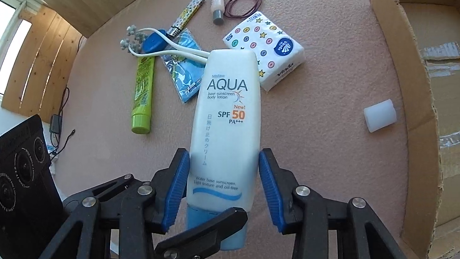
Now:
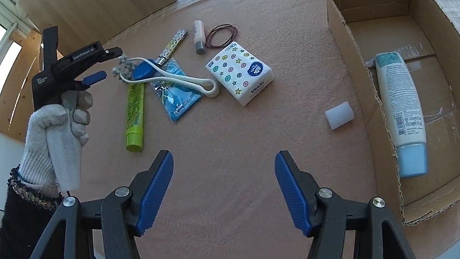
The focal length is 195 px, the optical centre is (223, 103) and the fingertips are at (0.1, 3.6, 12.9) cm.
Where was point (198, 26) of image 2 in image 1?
out of view
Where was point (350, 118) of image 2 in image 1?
[393, 120]
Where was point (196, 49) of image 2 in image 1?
[213, 18]
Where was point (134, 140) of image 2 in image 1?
[141, 122]
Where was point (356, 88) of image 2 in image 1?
[401, 83]
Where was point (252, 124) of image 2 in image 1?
[276, 114]
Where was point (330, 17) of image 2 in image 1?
out of view
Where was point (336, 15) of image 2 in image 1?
out of view
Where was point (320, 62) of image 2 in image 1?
[361, 45]
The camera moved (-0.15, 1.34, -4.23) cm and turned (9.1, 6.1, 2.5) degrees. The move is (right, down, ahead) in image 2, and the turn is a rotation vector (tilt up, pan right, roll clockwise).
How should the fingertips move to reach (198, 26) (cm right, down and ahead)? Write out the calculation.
Match in image 1: out of view, so can't triangulate
Estimated depth ≈ 31.9 cm
Right of the camera ≈ -4.4 cm
Down from the camera ≈ -13.3 cm
From the fingertips = (right, down, depth) − fingertips = (-4.4, -13.3, 31.9) − (0.1, 3.6, 12.9) = (-4.5, -16.9, 19.0) cm
Between the fingers? no
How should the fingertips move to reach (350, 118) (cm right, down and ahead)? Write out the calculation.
Match in image 1: (393, 120)
Lens distortion: noticeable, but triangulation still works here
Corrected for the turn = (393, 120) rotated by (-9.1, -6.1, -2.5) degrees = (364, 143)
Disparity in y = 143 − 118 = 25 px
Pixels from centre = 143 − 103 = 40 px
Depth = (focal length × move down − pixels from centre × move ahead) ÷ disparity = (195 × 1.34 − 40 × (-4.23)) ÷ 25 = (261.3 − (-169.2)) ÷ 25 = 430.5 ÷ 25 = 17.2 cm
Right of the camera ≈ 13.4 cm
Down from the camera ≈ 1.6 cm
From the fingertips = (right, down, depth) − fingertips = (13.4, 1.6, 17.2) − (0.1, 3.6, 12.9) = (13.3, -2.0, 4.3) cm
Between the fingers? no
